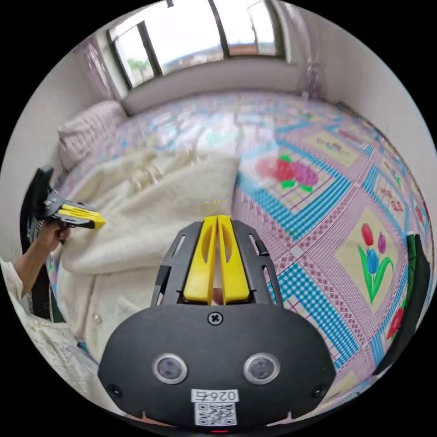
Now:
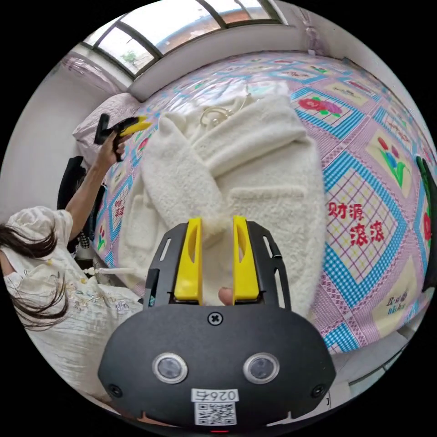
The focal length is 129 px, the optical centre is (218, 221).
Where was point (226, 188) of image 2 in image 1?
[118, 291]
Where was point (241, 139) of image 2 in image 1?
[139, 235]
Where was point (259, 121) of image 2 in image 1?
[169, 207]
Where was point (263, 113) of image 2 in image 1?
[179, 192]
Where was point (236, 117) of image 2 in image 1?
[151, 191]
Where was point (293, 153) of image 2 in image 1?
hidden
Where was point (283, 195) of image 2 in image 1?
hidden
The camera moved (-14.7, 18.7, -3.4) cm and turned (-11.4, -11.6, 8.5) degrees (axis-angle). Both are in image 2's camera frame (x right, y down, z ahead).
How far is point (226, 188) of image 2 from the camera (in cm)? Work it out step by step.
Match in image 1: (118, 291)
Lens distortion: too large to triangulate
Depth ≈ 27.1 cm
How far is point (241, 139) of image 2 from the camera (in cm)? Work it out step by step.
Match in image 1: (139, 235)
Lens distortion: too large to triangulate
Depth ≈ 26.2 cm
